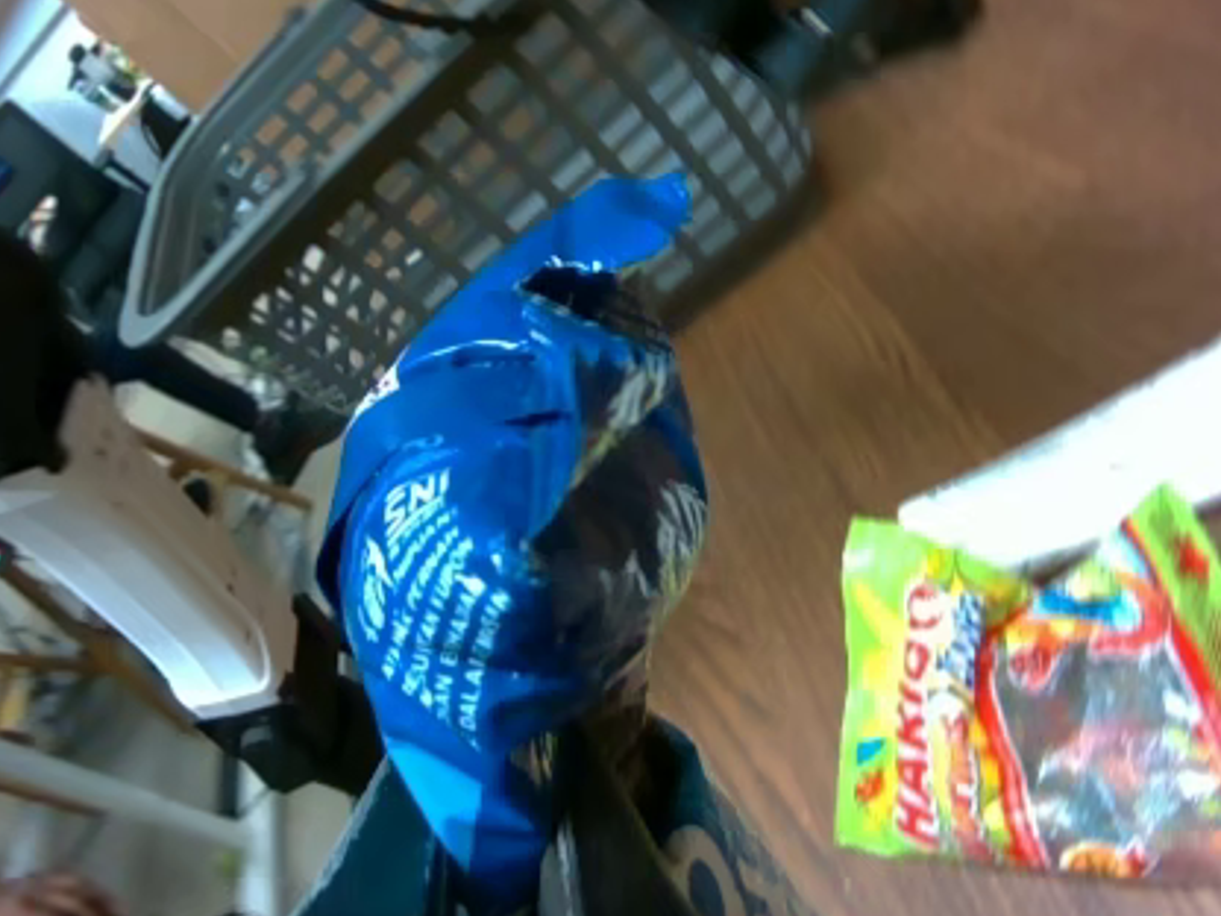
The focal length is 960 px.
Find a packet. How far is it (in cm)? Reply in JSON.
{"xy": [1087, 738], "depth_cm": 34.3}
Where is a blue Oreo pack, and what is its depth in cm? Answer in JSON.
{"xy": [520, 491], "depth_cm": 7.9}
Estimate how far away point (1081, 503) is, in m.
0.39
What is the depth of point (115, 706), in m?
3.15
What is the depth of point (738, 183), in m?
0.58
